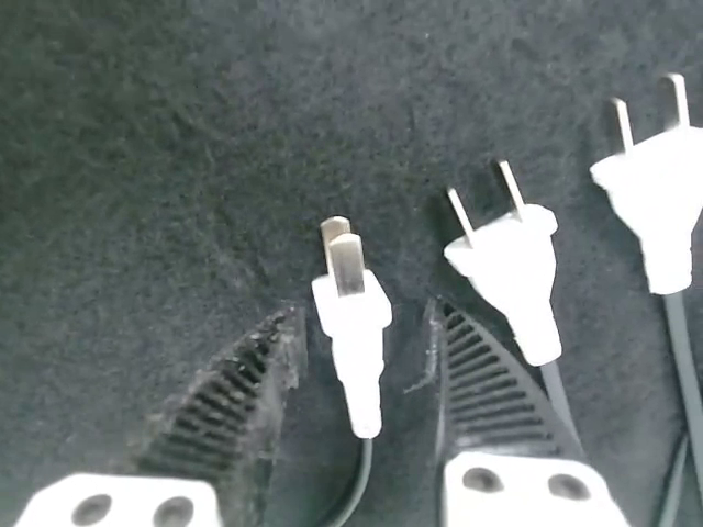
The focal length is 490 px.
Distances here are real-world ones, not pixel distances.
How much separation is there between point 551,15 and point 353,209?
5.8 cm

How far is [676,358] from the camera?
135 mm

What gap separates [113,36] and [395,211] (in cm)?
6.6

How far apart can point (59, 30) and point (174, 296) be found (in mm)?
57

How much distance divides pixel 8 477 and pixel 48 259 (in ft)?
0.193

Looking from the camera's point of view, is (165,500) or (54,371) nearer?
(165,500)

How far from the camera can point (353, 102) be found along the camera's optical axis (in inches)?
4.12

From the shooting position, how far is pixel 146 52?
0.096 meters

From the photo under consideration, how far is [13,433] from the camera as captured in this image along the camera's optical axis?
11.8cm

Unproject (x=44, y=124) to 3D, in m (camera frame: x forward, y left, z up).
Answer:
(0.098, 0.063, 0.028)

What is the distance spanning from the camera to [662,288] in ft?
0.418

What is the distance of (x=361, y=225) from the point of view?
0.372 ft

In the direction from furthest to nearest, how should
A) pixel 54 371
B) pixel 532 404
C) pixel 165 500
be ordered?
pixel 54 371, pixel 532 404, pixel 165 500

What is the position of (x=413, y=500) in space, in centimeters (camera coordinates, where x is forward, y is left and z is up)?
(13.9, -1.4, -6.6)

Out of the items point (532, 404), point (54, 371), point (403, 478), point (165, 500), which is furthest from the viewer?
point (403, 478)

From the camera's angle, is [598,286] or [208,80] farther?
[598,286]

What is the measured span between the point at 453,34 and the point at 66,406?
121 mm

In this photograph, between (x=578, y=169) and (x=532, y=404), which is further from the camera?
(x=578, y=169)

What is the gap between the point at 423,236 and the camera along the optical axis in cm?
11.6

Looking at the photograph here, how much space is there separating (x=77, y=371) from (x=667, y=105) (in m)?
0.149

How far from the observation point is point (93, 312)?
112mm

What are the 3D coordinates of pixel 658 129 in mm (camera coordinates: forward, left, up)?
(116, -69, 31)

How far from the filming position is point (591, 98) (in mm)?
111
